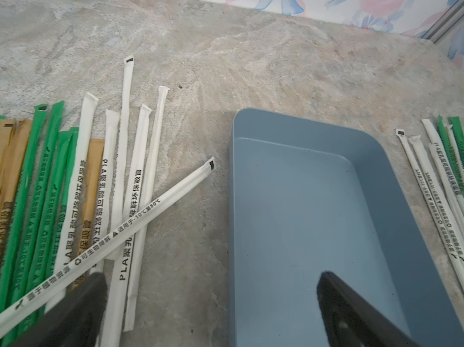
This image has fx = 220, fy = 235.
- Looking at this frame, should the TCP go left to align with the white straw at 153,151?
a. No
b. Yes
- b
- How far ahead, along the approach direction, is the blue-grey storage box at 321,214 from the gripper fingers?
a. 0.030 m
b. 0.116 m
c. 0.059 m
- b
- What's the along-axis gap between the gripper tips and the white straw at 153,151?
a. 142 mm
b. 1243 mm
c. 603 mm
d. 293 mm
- a
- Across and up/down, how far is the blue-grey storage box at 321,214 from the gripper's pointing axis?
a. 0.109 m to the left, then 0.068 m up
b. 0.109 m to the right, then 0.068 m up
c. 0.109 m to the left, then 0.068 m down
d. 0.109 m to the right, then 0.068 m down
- d
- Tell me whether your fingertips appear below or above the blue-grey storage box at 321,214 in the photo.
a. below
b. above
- a
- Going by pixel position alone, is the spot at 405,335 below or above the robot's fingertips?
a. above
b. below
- b
